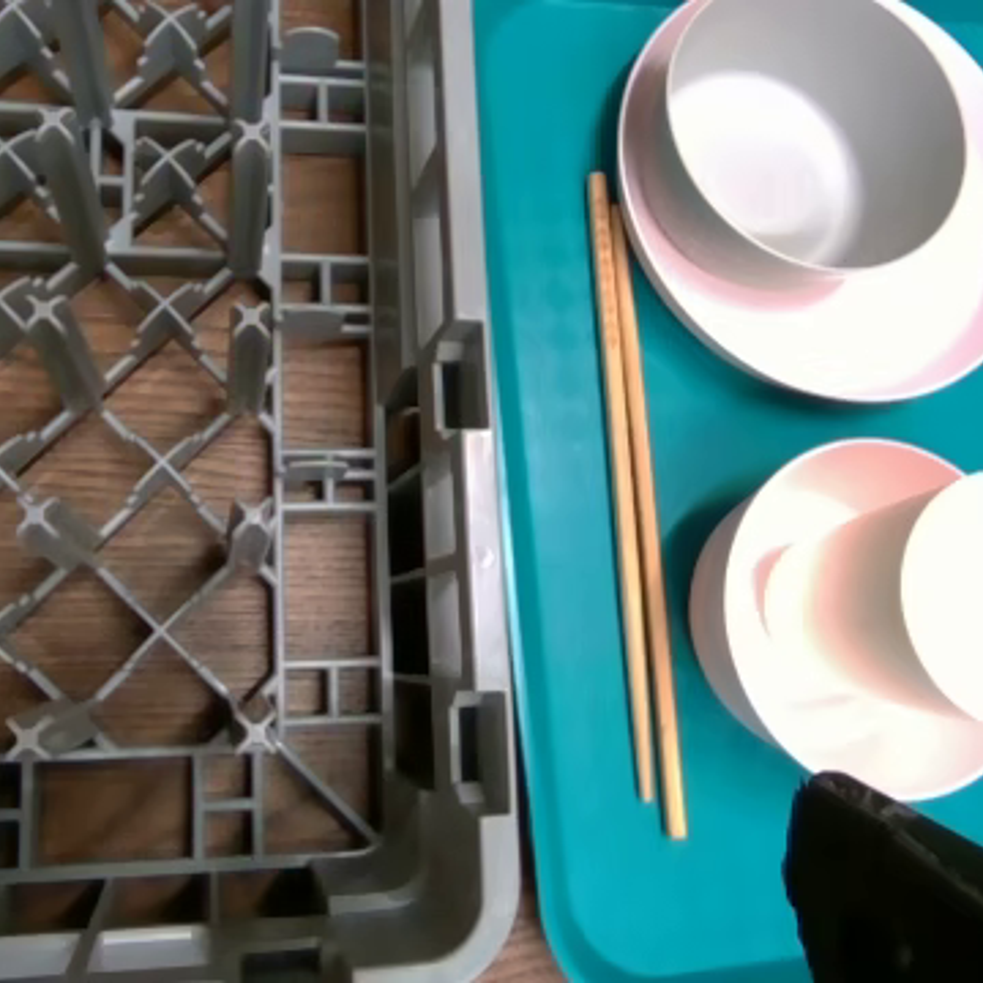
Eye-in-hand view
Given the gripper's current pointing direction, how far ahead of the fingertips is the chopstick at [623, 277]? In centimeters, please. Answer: 27.8 centimeters in the pointing direction.
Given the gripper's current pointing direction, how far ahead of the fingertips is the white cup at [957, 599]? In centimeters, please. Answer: 14.5 centimeters in the pointing direction.
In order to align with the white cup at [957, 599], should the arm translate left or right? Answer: Right, that's it.
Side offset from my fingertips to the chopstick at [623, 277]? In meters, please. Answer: Looks like 0.100 meters right.
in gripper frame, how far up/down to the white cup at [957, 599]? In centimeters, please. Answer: Move 6.7 centimeters down.
